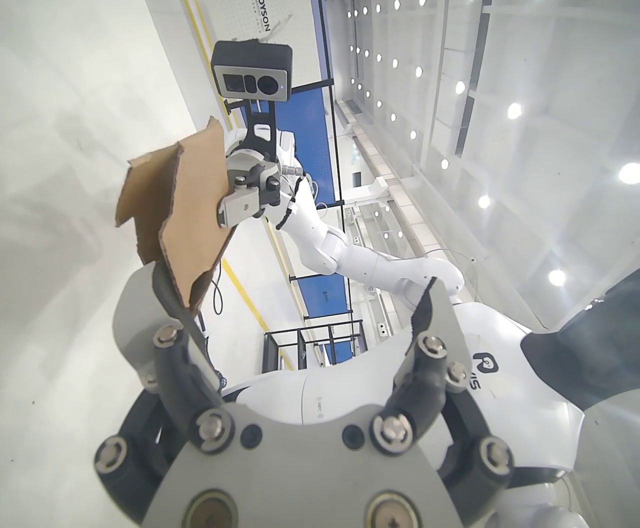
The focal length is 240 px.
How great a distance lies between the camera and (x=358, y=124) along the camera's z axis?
22.659 feet

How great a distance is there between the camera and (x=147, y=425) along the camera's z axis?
0.209 ft

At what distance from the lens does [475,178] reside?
13.886 feet

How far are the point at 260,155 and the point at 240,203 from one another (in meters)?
0.104

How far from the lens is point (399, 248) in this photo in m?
6.072

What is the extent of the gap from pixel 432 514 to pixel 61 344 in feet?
0.998

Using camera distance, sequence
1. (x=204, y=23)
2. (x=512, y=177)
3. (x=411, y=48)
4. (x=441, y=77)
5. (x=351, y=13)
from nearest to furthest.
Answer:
(x=204, y=23), (x=512, y=177), (x=441, y=77), (x=411, y=48), (x=351, y=13)

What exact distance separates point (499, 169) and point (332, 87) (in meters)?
3.168

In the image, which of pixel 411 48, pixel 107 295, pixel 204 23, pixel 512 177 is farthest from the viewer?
pixel 411 48

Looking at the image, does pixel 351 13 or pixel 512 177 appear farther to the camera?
pixel 351 13

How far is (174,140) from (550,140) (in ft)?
14.756

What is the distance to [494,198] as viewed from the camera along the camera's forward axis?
3.908 meters

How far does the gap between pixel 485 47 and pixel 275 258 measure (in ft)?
15.041

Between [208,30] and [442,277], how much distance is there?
9.711ft

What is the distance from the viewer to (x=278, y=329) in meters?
3.351

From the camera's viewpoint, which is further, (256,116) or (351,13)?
(351,13)

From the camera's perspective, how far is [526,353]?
1.175 ft

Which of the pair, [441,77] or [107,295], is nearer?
[107,295]

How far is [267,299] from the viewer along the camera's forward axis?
305.5cm

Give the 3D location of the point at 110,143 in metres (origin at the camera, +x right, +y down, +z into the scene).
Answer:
(-0.257, -0.166, 0.299)

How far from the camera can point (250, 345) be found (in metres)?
2.280

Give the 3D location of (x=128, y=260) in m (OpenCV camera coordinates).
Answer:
(-0.233, -0.011, 0.307)

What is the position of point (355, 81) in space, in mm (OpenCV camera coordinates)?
(1431, -5390, 6675)
